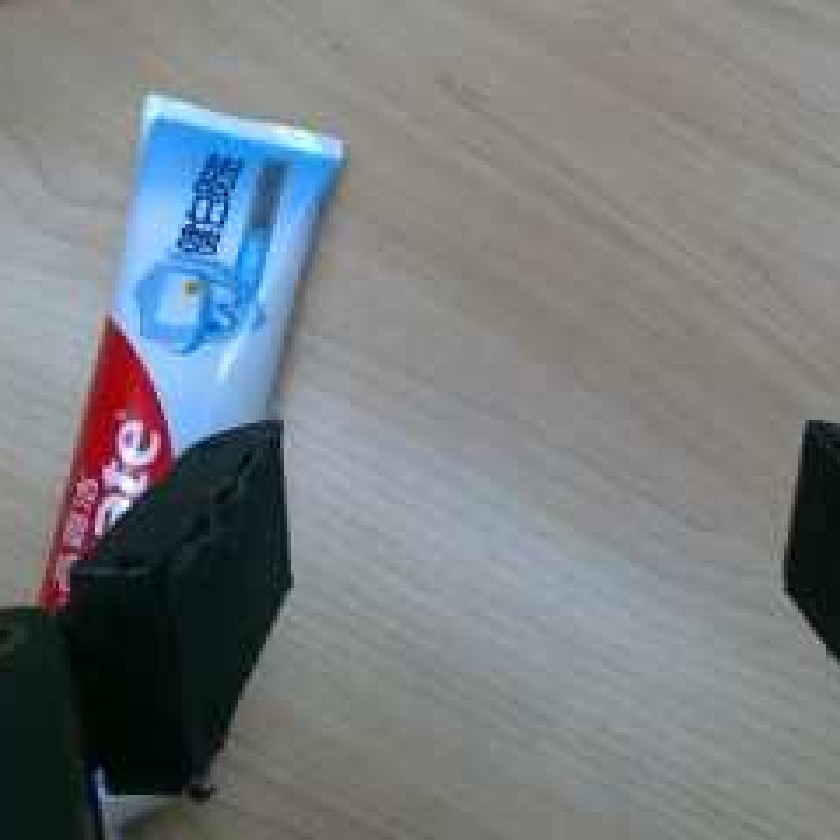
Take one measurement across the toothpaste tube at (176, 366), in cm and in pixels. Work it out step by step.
True size ≈ 4.2 cm
Opposite edges: (99, 350), (270, 387)
Size in pixels = √((270 - 99)² + (387 - 350)²) = 175 px
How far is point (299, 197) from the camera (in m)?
0.220
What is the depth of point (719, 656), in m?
0.214
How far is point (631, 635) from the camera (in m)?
0.211
